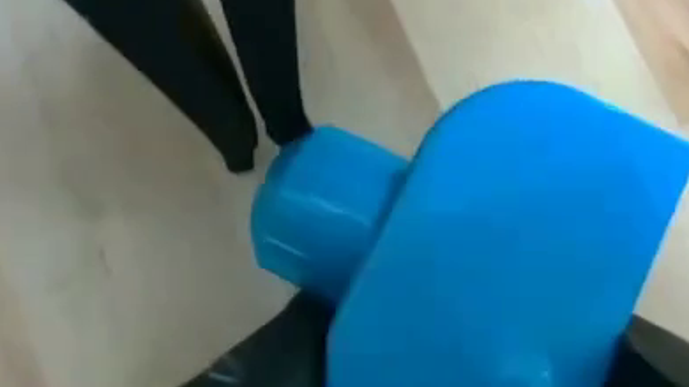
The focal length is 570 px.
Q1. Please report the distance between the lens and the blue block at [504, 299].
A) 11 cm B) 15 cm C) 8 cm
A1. C

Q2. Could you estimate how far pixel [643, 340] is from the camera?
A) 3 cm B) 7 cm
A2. B

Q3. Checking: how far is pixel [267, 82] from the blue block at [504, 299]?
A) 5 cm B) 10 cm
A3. A

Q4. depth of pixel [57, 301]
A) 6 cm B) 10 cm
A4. B

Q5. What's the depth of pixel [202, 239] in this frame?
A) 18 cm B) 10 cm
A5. B

